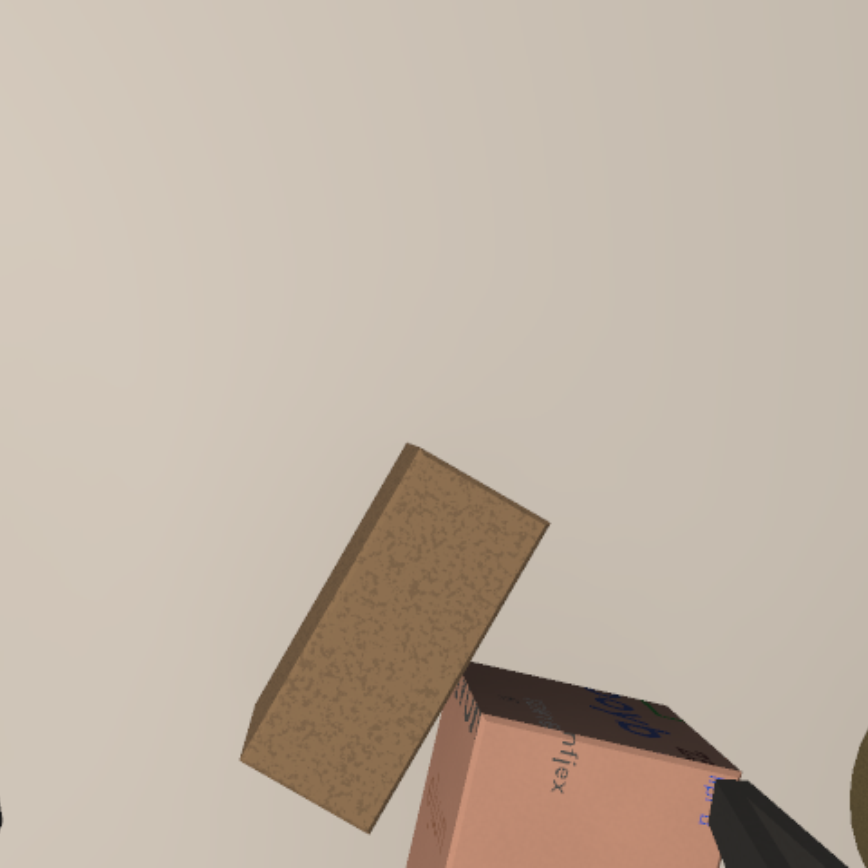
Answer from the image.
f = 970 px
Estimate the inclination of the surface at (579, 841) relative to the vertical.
Approximately 90 degrees.
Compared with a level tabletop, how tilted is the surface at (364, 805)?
Approximately 0 degrees.
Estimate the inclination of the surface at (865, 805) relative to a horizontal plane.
Approximately 90 degrees.
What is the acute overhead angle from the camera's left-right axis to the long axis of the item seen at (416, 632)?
Approximately 60 degrees.
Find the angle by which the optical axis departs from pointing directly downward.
Approximately 6 degrees.
